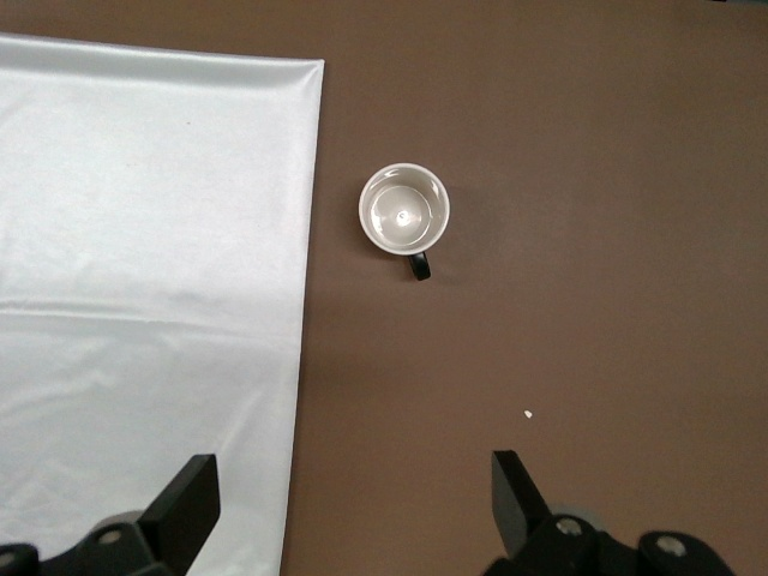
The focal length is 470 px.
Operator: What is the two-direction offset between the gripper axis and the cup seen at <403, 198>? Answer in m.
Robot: right: 0.035 m, then up: 0.123 m
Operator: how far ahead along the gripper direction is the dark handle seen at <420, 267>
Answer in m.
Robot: ~0.391 m
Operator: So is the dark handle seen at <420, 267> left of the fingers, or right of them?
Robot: right
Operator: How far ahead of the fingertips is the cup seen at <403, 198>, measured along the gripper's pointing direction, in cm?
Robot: ~41.3 cm
